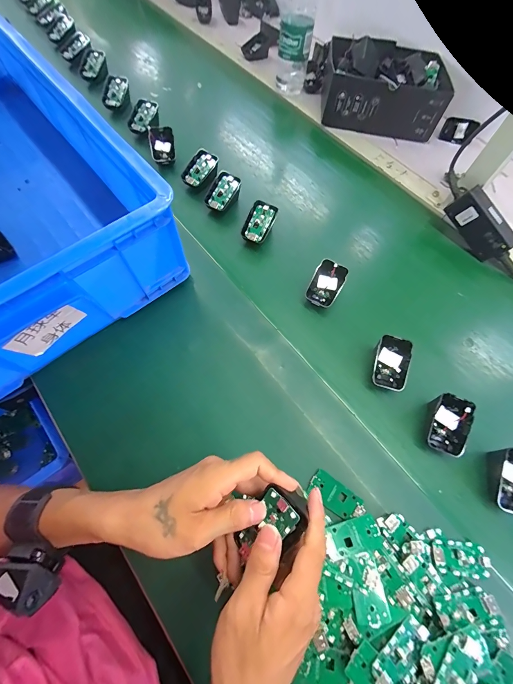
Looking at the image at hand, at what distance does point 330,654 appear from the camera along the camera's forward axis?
282 mm

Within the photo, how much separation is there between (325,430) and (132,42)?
154.5 cm

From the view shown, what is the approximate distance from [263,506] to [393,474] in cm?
19.3

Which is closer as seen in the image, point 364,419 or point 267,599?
point 267,599

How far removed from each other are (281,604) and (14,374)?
0.376 meters

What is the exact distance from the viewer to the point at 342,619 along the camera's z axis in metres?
0.289

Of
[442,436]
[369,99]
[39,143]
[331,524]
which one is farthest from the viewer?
[39,143]

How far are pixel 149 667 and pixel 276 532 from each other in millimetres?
264

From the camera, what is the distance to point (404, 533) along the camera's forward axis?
0.324m

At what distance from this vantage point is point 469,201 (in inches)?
18.87

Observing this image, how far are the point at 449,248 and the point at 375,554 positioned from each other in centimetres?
53.4

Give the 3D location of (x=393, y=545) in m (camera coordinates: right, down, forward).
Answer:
(0.146, 0.218, 0.317)

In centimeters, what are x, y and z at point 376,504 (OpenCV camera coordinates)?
(13.7, 18.4, 33.7)

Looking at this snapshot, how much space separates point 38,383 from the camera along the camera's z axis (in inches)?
15.08

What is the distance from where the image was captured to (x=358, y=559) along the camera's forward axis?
1.003 ft

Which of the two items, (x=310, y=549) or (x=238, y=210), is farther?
(x=238, y=210)

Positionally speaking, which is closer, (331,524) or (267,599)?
(267,599)

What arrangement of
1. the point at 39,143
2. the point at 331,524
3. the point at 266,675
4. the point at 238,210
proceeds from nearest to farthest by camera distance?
1. the point at 266,675
2. the point at 331,524
3. the point at 238,210
4. the point at 39,143

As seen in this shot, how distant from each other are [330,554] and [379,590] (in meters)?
0.053

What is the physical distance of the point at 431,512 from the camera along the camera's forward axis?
1.117 feet

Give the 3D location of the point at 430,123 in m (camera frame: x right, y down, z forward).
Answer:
(0.365, -0.459, 0.621)

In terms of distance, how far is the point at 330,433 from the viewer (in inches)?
14.46

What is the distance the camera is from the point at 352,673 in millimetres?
268
